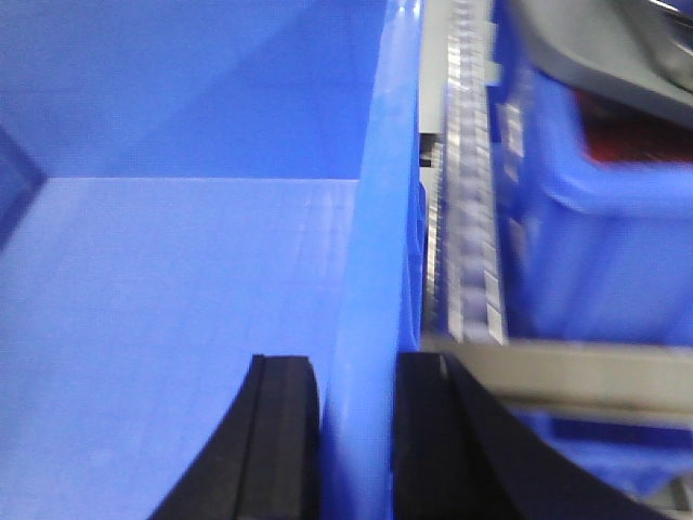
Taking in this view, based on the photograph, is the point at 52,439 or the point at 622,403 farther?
the point at 622,403

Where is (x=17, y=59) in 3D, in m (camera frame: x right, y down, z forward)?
(-0.196, -0.109, 0.321)

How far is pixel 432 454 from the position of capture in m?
0.083

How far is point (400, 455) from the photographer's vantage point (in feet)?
0.276

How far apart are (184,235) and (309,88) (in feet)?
0.406

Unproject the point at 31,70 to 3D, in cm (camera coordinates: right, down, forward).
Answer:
(-20.2, -10.9, 34.6)

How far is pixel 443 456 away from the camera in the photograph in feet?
0.271

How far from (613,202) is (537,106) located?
0.274 feet

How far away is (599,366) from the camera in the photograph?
39.5 cm

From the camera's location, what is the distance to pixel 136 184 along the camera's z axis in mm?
379

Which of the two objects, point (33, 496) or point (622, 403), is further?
point (622, 403)

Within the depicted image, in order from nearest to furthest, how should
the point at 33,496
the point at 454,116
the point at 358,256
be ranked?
the point at 358,256
the point at 33,496
the point at 454,116

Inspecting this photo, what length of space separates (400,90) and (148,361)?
0.773 feet

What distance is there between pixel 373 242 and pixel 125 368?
253 mm

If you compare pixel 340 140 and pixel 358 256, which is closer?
pixel 358 256

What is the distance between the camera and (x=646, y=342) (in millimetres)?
386

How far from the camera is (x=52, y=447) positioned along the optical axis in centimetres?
30.0

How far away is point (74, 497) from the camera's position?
10.61 inches

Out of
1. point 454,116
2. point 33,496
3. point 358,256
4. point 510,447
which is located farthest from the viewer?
point 454,116

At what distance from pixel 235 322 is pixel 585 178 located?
20.6 centimetres

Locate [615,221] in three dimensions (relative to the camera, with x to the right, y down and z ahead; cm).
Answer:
(14.5, -1.1, 29.2)

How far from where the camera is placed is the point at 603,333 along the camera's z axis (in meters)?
0.385

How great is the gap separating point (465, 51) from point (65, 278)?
1.993 ft
